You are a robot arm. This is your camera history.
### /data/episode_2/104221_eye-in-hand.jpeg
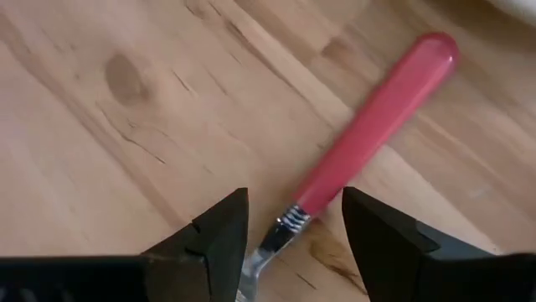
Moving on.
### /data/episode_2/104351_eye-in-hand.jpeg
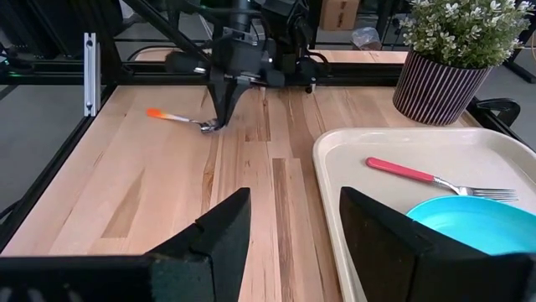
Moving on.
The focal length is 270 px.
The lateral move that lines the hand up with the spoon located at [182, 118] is 175 millimeters left.
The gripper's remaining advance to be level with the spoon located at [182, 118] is 378 millimeters.
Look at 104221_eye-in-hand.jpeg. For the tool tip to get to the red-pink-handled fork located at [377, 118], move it 32 millimeters right, 28 millimeters up and 15 millimeters forward.
